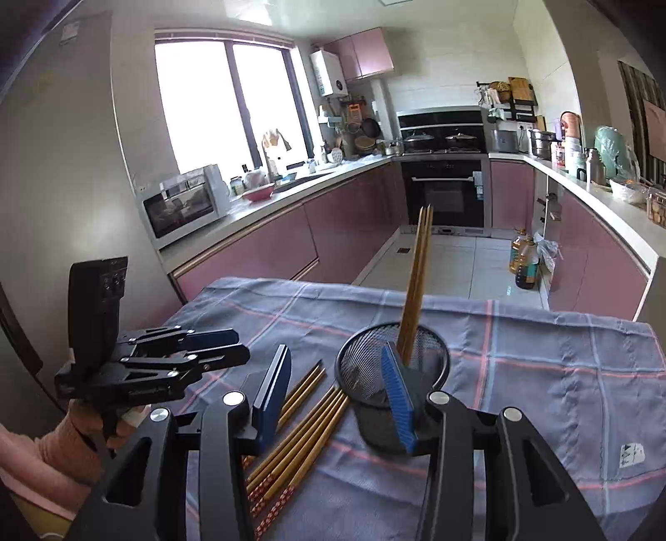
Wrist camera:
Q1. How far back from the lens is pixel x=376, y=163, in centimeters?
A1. 188.5

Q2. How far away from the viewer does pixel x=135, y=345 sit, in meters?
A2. 0.176

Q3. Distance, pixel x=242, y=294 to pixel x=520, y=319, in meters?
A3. 0.512

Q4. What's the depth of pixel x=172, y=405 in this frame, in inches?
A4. 11.5

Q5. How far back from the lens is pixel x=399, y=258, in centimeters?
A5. 207.0

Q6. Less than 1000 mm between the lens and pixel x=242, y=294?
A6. Yes

